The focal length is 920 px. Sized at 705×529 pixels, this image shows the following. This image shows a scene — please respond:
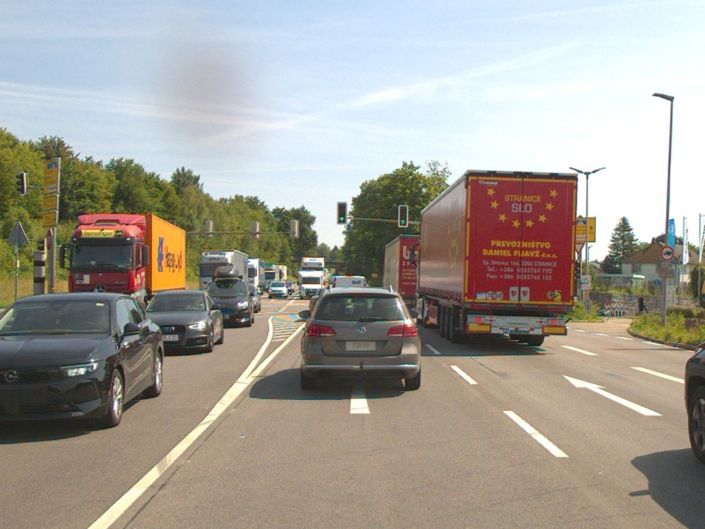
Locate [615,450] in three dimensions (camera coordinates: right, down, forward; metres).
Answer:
(2.49, 1.68, 8.67)

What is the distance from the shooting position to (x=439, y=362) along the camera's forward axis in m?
18.0

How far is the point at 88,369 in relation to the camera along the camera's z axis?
33.3ft

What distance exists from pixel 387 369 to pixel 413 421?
182 centimetres

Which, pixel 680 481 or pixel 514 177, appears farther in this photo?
pixel 514 177

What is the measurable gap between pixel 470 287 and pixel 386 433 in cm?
1174

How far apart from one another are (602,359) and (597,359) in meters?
0.21

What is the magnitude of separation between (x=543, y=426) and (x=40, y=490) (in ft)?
17.7

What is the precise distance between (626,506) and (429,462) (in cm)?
203

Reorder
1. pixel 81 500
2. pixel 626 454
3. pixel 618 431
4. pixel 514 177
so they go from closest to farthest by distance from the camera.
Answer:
pixel 81 500 → pixel 626 454 → pixel 618 431 → pixel 514 177

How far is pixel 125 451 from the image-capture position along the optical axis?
8768 mm

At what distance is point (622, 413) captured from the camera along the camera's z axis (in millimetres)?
11152

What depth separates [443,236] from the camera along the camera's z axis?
26092 mm

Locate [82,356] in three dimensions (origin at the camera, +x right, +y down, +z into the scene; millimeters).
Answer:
(-2982, 964, 10246)

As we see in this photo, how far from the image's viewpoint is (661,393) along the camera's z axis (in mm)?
13322

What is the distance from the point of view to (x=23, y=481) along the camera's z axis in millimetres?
7550

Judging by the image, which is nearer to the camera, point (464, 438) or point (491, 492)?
point (491, 492)

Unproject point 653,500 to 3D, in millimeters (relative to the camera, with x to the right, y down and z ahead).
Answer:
(2207, 1643, 6689)

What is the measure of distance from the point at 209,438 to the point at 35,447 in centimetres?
170

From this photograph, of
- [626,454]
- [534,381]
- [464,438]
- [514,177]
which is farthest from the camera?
[514,177]

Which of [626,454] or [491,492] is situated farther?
[626,454]

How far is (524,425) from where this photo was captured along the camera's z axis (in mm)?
10089

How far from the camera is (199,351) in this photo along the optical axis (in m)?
22.0
